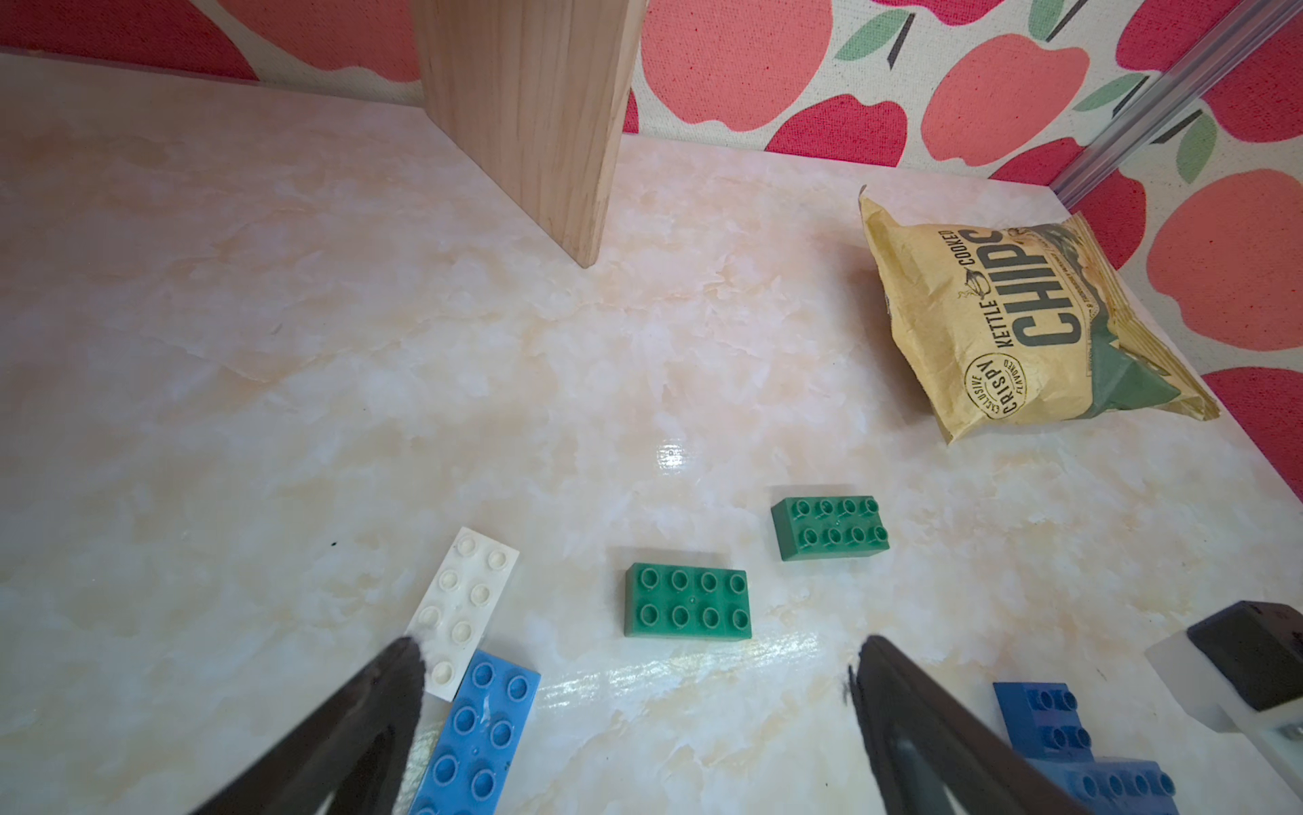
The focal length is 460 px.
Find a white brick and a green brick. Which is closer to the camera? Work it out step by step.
White brick: pixel (466, 608), depth ≈ 21.1 cm
Green brick: pixel (687, 602), depth ≈ 23.5 cm
Depths: 21.1 < 23.5
Closer: white brick
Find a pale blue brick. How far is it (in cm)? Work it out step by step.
Pixel: (487, 735)
Opposite edges: (442, 731), (512, 760)
Size in the image = √((512 - 442)² + (760 - 731)²) = 76 px
True size ≈ 3.1 cm
Distance = focal length · true size / size in the image = 460 · 3.1 / 76 = 18.8 cm
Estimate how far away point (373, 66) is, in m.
0.400
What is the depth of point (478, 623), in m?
0.209
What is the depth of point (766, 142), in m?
0.523
